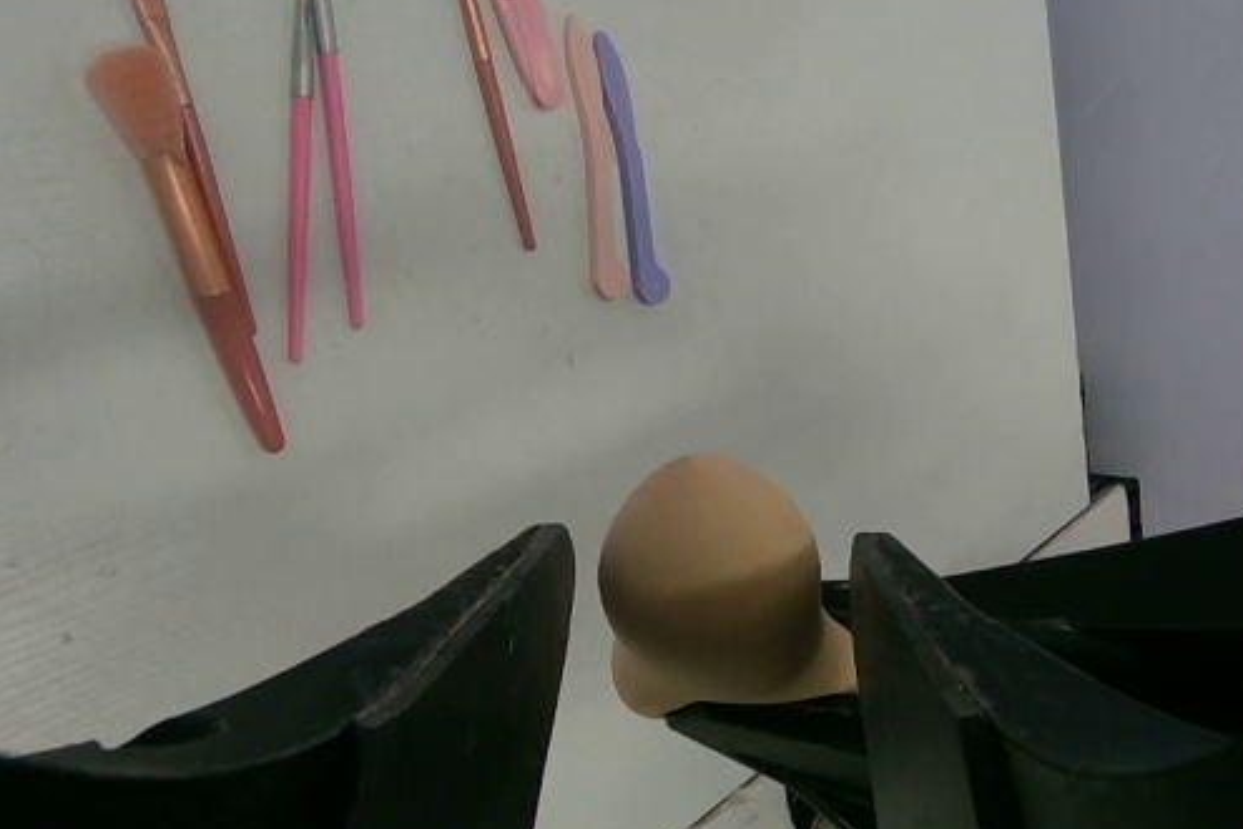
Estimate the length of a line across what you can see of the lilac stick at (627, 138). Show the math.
Real size ≈ 10.1 cm
Endpoints: (612, 41), (653, 305)
Apparent size = sqrt((653 - 612)^2 + (305 - 41)^2) = 267 px
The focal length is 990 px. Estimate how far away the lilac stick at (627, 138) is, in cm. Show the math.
Distance = focal length * real size / apparent size = 990 * 10.1 / 267 = 37.4 cm
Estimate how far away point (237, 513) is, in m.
0.294
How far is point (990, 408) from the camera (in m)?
0.595
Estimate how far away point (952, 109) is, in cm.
53.9
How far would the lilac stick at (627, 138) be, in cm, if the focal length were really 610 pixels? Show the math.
Distance = focal length * real size / apparent size = 610 * 10.1 / 267 = 23.1 cm
